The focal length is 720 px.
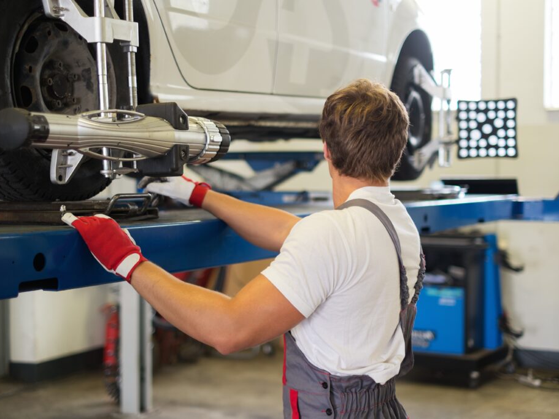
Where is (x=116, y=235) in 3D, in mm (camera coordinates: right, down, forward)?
(-333, 53, 1475)

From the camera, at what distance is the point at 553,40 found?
613 centimetres

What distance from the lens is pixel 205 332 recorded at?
4.73 ft

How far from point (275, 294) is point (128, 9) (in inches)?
30.2

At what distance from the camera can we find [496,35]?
6.30 m

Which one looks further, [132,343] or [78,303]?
[78,303]

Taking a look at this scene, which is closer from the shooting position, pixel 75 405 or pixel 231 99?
pixel 231 99

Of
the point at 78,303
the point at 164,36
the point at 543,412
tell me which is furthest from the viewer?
the point at 78,303

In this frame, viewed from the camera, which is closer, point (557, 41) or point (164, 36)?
point (164, 36)

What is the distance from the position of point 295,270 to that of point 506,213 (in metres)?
2.66

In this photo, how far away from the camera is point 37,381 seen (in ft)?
18.9

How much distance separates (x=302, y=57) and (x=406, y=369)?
1.38 meters

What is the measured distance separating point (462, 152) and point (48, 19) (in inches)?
105

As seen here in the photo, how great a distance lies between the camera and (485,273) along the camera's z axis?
5.82 metres

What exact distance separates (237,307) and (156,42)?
975mm

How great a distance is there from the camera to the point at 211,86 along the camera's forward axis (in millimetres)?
2323

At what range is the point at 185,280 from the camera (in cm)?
592

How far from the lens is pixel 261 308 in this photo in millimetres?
1441

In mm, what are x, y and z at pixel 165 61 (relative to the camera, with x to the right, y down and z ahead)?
(-337, -437, 2131)

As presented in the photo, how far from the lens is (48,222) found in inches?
63.4

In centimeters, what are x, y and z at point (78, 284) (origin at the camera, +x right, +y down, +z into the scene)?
(-41, 16, 149)

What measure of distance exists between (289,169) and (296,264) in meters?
2.65

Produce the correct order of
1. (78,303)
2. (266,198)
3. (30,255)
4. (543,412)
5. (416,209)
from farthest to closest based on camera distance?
(78,303)
(543,412)
(266,198)
(416,209)
(30,255)
